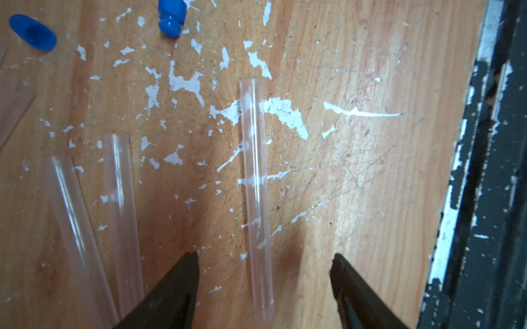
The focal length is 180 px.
How should the TCP move, along its own three axes, to reach the test tube at [251, 86]?
[1] left 1 centimeter, down 7 centimeters and forward 7 centimeters
[2] left 1 centimeter, up 7 centimeters and forward 7 centimeters
[2] left 1 centimeter, up 7 centimeters and forward 7 centimeters
How should the TCP move, along its own three axes, to reach the blue stopper at [178, 11]?
[1] left 6 centimeters, down 11 centimeters and forward 9 centimeters
[2] right 6 centimeters, up 11 centimeters and forward 9 centimeters
[3] left 6 centimeters, up 11 centimeters and forward 9 centimeters
[4] right 6 centimeters, down 11 centimeters and forward 9 centimeters
[3] left 6 centimeters, up 11 centimeters and forward 9 centimeters
